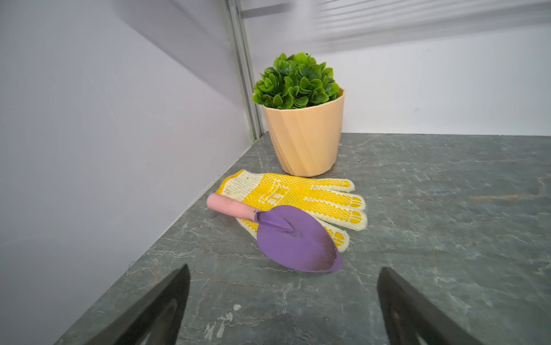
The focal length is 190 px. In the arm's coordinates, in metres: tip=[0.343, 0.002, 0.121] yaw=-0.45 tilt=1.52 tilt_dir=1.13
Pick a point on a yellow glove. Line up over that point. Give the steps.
Yellow glove: at (320, 197)
Going straight down, the gripper lands: below the picture
Offset right in the picture ≈ 0.053 m
Offset up in the picture ≈ 0.177 m
Picture right, in the arm's axes = (cos(yaw), sin(yaw)) = (cos(-0.45), sin(-0.45)) = (0.900, -0.435)
Picture up, in the arm's axes = (-sin(yaw), cos(yaw)) = (0.435, 0.900)
Move = offset right * picture right + offset up * picture up = 0.053 * (0.900, -0.435) + 0.177 * (0.435, 0.900) = (0.125, 0.136) m
Target = tip + move = (0.343, 0.002) + (0.125, 0.136) = (0.468, 0.138) m
Length of the move = sqrt(0.125^2 + 0.136^2) = 0.185 m
Lined up before the move (within 0.02 m)? 0.185 >= 0.02, so no
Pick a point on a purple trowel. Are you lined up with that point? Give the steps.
Purple trowel: at (295, 241)
Going straight down, the gripper lands: below the picture
Offset right in the picture ≈ 0.010 m
Offset up in the picture ≈ 0.096 m
Picture right, in the arm's axes = (cos(yaw), sin(yaw)) = (cos(-0.45), sin(-0.45)) = (0.900, -0.435)
Picture up, in the arm's axes = (-sin(yaw), cos(yaw)) = (0.435, 0.900)
Move = offset right * picture right + offset up * picture up = 0.010 * (0.900, -0.435) + 0.096 * (0.435, 0.900) = (0.051, 0.082) m
Target = tip + move = (0.343, 0.002) + (0.051, 0.082) = (0.394, 0.084) m
Length of the move = sqrt(0.051^2 + 0.082^2) = 0.097 m
Lined up (within 0.02 m)? 0.097 >= 0.02, so no
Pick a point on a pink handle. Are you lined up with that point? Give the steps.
Pink handle: at (221, 204)
Going straight down, the gripper lands: below the picture
Offset right in the picture ≈ -0.096 m
Offset up in the picture ≈ 0.174 m
Picture right, in the arm's axes = (cos(yaw), sin(yaw)) = (cos(-0.45), sin(-0.45)) = (0.900, -0.435)
Picture up, in the arm's axes = (-sin(yaw), cos(yaw)) = (0.435, 0.900)
Move = offset right * picture right + offset up * picture up = -0.096 * (0.900, -0.435) + 0.174 * (0.435, 0.900) = (-0.011, 0.198) m
Target = tip + move = (0.343, 0.002) + (-0.011, 0.198) = (0.332, 0.200) m
Length of the move = sqrt((-0.011)^2 + 0.198^2) = 0.198 m
Lined up (within 0.02 m)? 0.198 >= 0.02, so no
